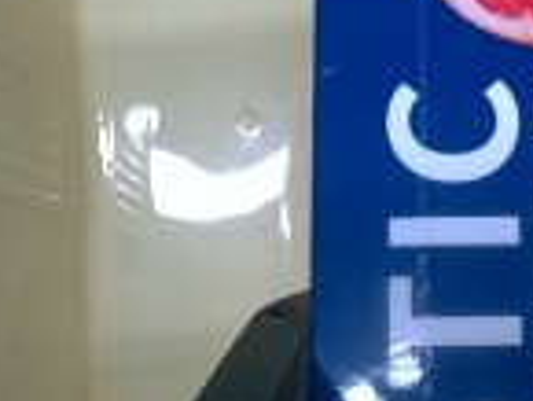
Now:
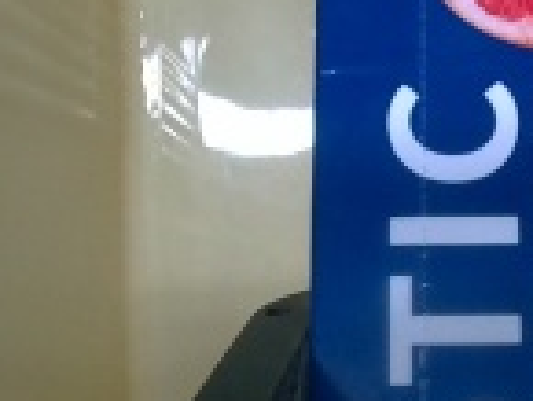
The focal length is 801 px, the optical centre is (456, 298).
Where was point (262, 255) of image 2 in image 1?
[206, 311]
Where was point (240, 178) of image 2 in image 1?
[184, 247]
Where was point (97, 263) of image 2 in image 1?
[66, 319]
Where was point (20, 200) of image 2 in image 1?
[6, 271]
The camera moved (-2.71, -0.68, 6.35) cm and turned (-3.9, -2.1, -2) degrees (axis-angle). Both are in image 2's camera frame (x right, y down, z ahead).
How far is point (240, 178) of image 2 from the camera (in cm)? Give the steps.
Match in image 1: (184, 247)
Lens distortion: small
Corrected for the turn = (184, 247) rotated by (3.9, 2.1, 2) degrees = (217, 184)
Disparity in x = 217 - 240 = -23 px
Pixels from centre = 217 - 456 = -239 px
Depth = (focal length · move right - pixels from centre · move ahead) / disparity = (801 · (-2.71) - (-239) · 6.35) / (-23) = (-2170.71 - (-1517.65)) / (-23) = -653.06 / (-23) = 28.4 cm
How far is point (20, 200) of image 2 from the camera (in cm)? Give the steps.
Match in image 1: (6, 271)
Lens distortion: small
Corrected for the turn = (6, 271) rotated by (3.9, 2.1, 2) degrees = (44, 202)
Disparity in x = 44 - 20 = 24 px
Pixels from centre = 44 - 456 = -412 px
Depth = (focal length · move right - pixels from centre · move ahead) / disparity = (801 · (-2.71) - (-412) · 6.35) / 24 = (-2170.71 - (-2616.2)) / 24 = 445.49 / 24 = 18.6 cm
